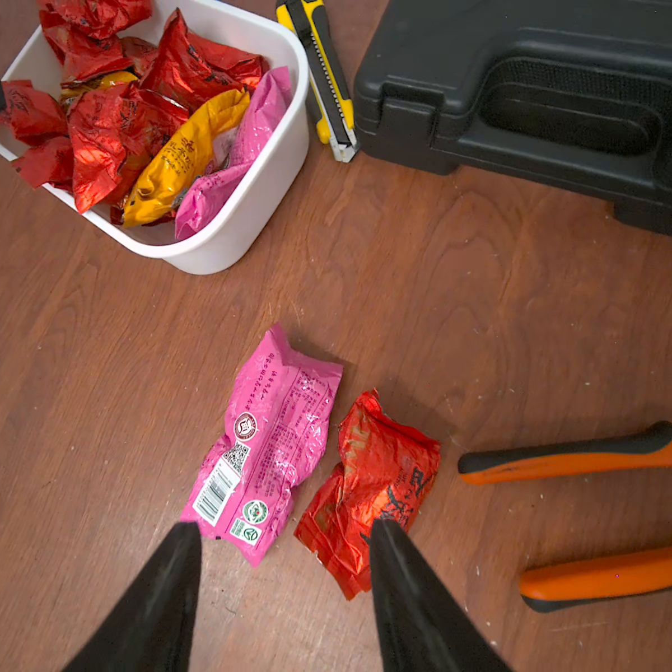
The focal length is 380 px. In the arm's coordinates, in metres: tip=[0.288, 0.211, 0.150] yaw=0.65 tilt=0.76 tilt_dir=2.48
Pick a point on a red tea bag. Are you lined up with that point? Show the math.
Red tea bag: at (381, 479)
Spot straight below the gripper: (338, 492)
Error right in the picture ~ 0.022 m
Error up in the picture ~ 0.006 m
Picture right, in the arm's axes = (cos(yaw), sin(yaw)) = (cos(0.65), sin(0.65)) = (0.796, 0.605)
Picture up, in the arm's axes = (-sin(yaw), cos(yaw)) = (-0.605, 0.796)
Move = error right * picture right + error up * picture up = 0.022 * (0.796, 0.605) + 0.006 * (-0.605, 0.796) = (0.014, 0.018) m
Goal = tip + move = (0.288, 0.211) + (0.014, 0.018) = (0.302, 0.229) m
Length of the move = sqrt(0.014**2 + 0.018**2) = 0.023 m
Lined up (within 0.02 m)? 0.023 >= 0.02, so no
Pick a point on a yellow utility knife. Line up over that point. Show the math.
Yellow utility knife: at (325, 68)
Spot straight below the gripper: (338, 492)
Error right in the picture ~ -0.005 m
Error up in the picture ~ 0.278 m
Picture right, in the arm's axes = (cos(yaw), sin(yaw)) = (cos(0.65), sin(0.65)) = (0.796, 0.605)
Picture up, in the arm's axes = (-sin(yaw), cos(yaw)) = (-0.605, 0.796)
Move = error right * picture right + error up * picture up = -0.005 * (0.796, 0.605) + 0.278 * (-0.605, 0.796) = (-0.172, 0.218) m
Goal = tip + move = (0.288, 0.211) + (-0.172, 0.218) = (0.116, 0.429) m
Length of the move = sqrt((-0.172)**2 + 0.218**2) = 0.278 m
Lined up before moving (within 0.02 m)? 0.278 >= 0.02, so no
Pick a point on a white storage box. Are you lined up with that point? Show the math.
White storage box: at (213, 248)
Spot straight below the gripper: (338, 492)
Error right in the picture ~ -0.073 m
Error up in the picture ~ 0.131 m
Picture right, in the arm's axes = (cos(yaw), sin(yaw)) = (cos(0.65), sin(0.65)) = (0.796, 0.605)
Picture up, in the arm's axes = (-sin(yaw), cos(yaw)) = (-0.605, 0.796)
Move = error right * picture right + error up * picture up = -0.073 * (0.796, 0.605) + 0.131 * (-0.605, 0.796) = (-0.137, 0.060) m
Goal = tip + move = (0.288, 0.211) + (-0.137, 0.060) = (0.151, 0.271) m
Length of the move = sqrt((-0.137)**2 + 0.060**2) = 0.150 m
Lined up (within 0.02 m)? 0.150 >= 0.02, so no
